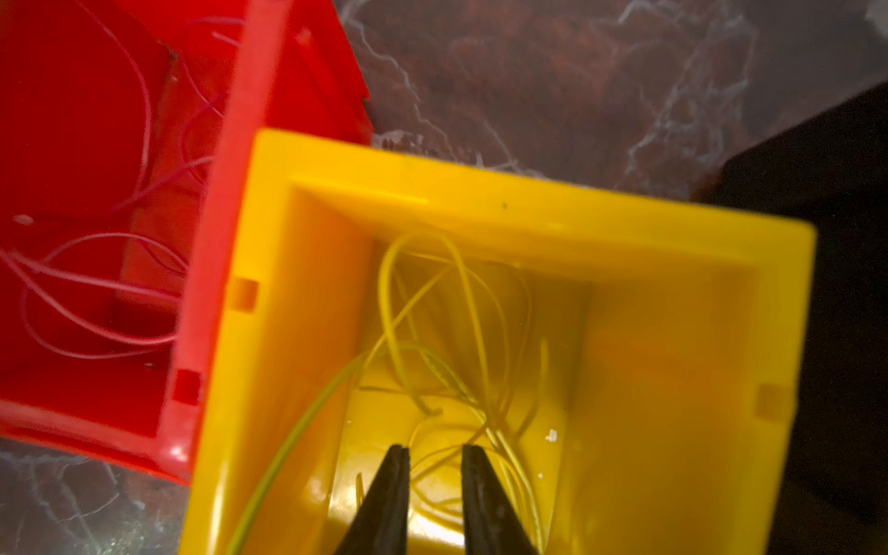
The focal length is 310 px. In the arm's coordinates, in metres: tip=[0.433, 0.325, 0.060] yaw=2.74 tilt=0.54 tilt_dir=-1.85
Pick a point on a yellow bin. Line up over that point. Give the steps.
Yellow bin: pixel (643, 334)
Spot straight below the gripper: (443, 408)
Error right in the picture: about 0.064 m
Error up in the picture: about 0.035 m
Picture right, in the arm's axes = (cos(yaw), sin(yaw)) = (cos(2.74), sin(2.74)) = (-0.920, 0.391)
Picture up, in the arm's axes = (-sin(yaw), cos(yaw)) = (-0.391, -0.920)
Move = error right * picture right + error up * picture up = 0.064 * (-0.920, 0.391) + 0.035 * (-0.391, -0.920) = (-0.073, -0.007) m
New position = tip + move = (0.433, 0.325) + (-0.073, -0.007) = (0.360, 0.318) m
Distance to move = sqrt((-0.073)^2 + (-0.007)^2) = 0.073 m
Lined up before the move (within 0.02 m)? 0.073 >= 0.02, so no
